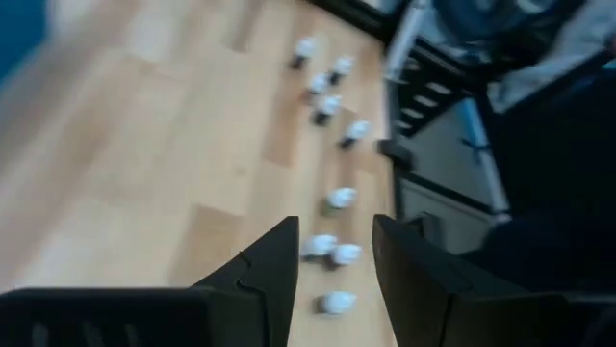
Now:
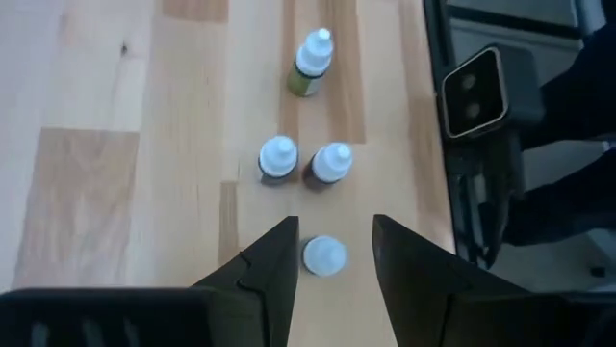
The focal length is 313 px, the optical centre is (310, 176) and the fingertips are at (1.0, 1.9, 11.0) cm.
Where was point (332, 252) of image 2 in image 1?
[343, 298]
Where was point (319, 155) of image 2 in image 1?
[339, 249]
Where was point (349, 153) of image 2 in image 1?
[357, 250]
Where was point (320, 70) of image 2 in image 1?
[345, 206]
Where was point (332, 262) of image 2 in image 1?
[342, 304]
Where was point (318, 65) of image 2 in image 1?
[344, 203]
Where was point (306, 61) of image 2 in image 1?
[338, 201]
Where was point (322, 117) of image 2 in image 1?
[336, 229]
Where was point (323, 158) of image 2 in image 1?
[343, 250]
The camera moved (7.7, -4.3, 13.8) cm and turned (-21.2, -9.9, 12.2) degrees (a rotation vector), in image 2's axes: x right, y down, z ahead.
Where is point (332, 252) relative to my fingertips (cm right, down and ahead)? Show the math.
In image 1: (343, 298)
Lens distortion: small
Without the rotation = (343, 298) rotated by (21.2, 9.9, -12.2) degrees = (408, 164)
Disparity in y = 164 - 252 = -88 px
Pixels from centre = 164 - 176 = -12 px
Depth = (focal length · move down - pixels from centre · move ahead) / disparity = (313 · (-4.3) - (-12) · 13.8) / (-88) = (-1345.9 - (-165.6)) / (-88) = -1180.3 / (-88) = 13.4 cm
Right of the camera = (x - centre x) · depth / focal length = (332 - 310) · 13.4 / 313 = 0.9 cm
Down from the camera = (y - centre y) · depth / focal length = (252 - 176) · 13.4 / 313 = 3.3 cm
From the fingertips = (right, down, depth) - fingertips = (0.9, 3.3, 13.4) - (1.0, 1.9, 11.0) = (-0.1, 1.4, 2.4) cm
Between the fingers? no
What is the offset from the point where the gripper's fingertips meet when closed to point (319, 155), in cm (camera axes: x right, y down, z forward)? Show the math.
In image 1: (339, 249)
Lens distortion: small
Without the rotation = (339, 249) rotated by (21.2, 9.9, -12.2) degrees = (397, 119)
Disparity in x = 397 - 319 = 78 px
Pixels from centre = 397 - 310 = 87 px
Depth = (focal length · move right - pixels from centre · move ahead) / disparity = (313 · 7.7 - 87 · 13.8) / 78 = (2410.1 - 1200.6) / 78 = 1209.5 / 78 = 15.5 cm
Right of the camera = (x - centre x) · depth / focal length = (319 - 310) · 15.5 / 313 = 0.4 cm
Down from the camera = (y - centre y) · depth / focal length = (155 - 176) · 15.5 / 313 = -1.0 cm
From the fingertips = (right, down, depth) - fingertips = (0.4, -1.0, 15.5) - (1.0, 1.9, 11.0) = (-0.6, -2.9, 4.5) cm
Between the fingers? no
